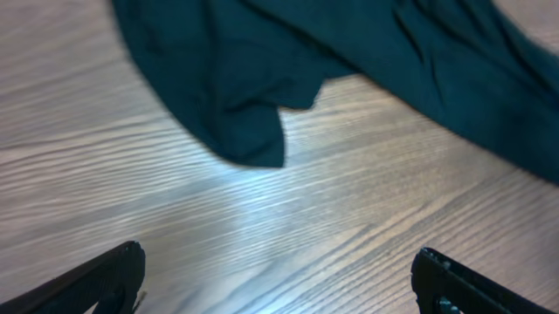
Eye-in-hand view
| further back: the spot at pixel (533, 147) or the spot at pixel (465, 285) | spot at pixel (533, 147) |
| 3D distance between the spot at pixel (465, 285) and the spot at pixel (45, 204) (inches) | 11.5 |
| est. distance the spot at pixel (533, 147) to the spot at pixel (527, 188) (inches) | 2.1 |
